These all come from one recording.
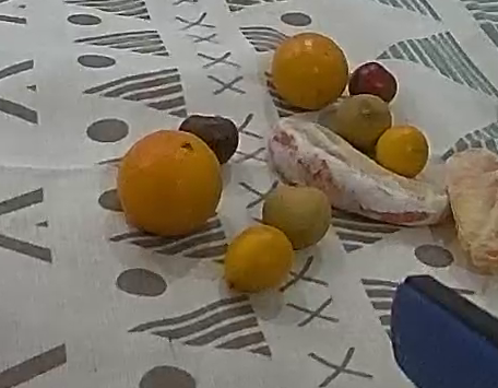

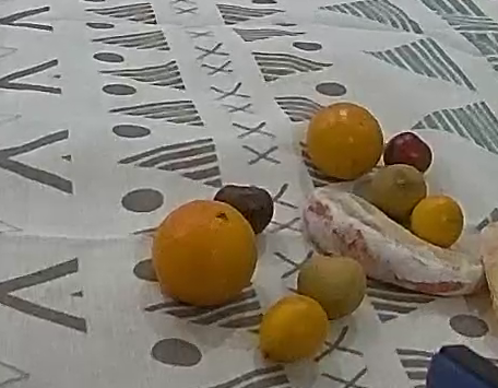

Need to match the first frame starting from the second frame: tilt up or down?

down

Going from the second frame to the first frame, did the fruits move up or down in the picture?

up

